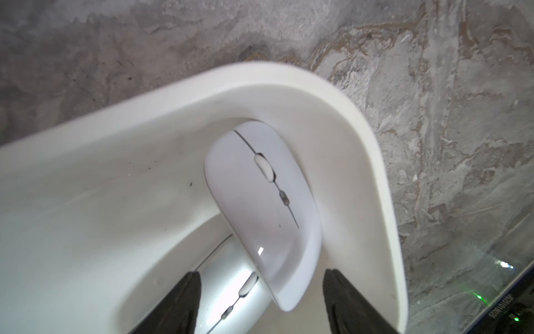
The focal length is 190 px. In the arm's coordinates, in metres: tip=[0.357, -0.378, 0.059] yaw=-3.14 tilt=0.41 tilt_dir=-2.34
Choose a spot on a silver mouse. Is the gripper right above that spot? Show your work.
Silver mouse: pixel (230, 289)
Spot straight below the gripper: (246, 236)
Error right in the picture: about -0.013 m
Error up in the picture: about -0.029 m
Picture right, in the arm's axes = (cos(yaw), sin(yaw)) = (cos(-3.14), sin(-3.14)) = (-1.000, -0.002)
Picture up, in the arm's axes = (-sin(yaw), cos(yaw)) = (0.002, -1.000)
Move = error right * picture right + error up * picture up = -0.013 * (-1.000, -0.002) + (-0.029) * (0.002, -1.000) = (0.013, 0.029) m
New position = tip + move = (0.357, -0.378) + (0.013, 0.029) = (0.370, -0.349) m
Distance to move = sqrt(0.013^2 + 0.029^2) = 0.032 m
Lined up (within 0.02 m)? 0.032 >= 0.02, so no
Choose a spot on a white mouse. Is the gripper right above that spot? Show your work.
White mouse: pixel (260, 199)
Spot straight below the gripper: (246, 236)
Error right in the picture: about 0.002 m
Error up in the picture: about 0.035 m
Picture right, in the arm's axes = (cos(yaw), sin(yaw)) = (cos(-3.14), sin(-3.14)) = (-1.000, -0.002)
Picture up, in the arm's axes = (-sin(yaw), cos(yaw)) = (0.002, -1.000)
Move = error right * picture right + error up * picture up = 0.002 * (-1.000, -0.002) + 0.035 * (0.002, -1.000) = (-0.002, -0.035) m
New position = tip + move = (0.357, -0.378) + (-0.002, -0.035) = (0.355, -0.413) m
Distance to move = sqrt((-0.002)^2 + (-0.035)^2) = 0.035 m
Lined up (within 0.02 m)? 0.035 >= 0.02, so no
